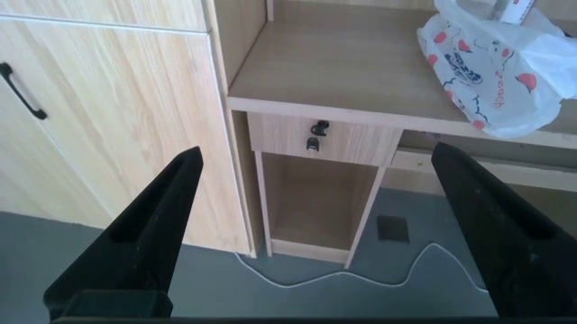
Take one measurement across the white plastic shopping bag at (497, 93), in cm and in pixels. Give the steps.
Actual size ≈ 17.1 cm
Edge pixels: (497, 22), (497, 136)
Apparent size = 136 - 22 = 114 px
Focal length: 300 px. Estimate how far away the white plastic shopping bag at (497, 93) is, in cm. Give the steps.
Distance = focal length * actual size / apparent size = 300 * 17.1 / 114 = 45.0 cm
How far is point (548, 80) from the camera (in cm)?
39.9
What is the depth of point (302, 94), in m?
0.547
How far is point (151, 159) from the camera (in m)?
0.699
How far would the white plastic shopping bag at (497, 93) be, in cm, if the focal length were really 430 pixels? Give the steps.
Distance = focal length * actual size / apparent size = 430 * 17.1 / 114 = 64.5 cm
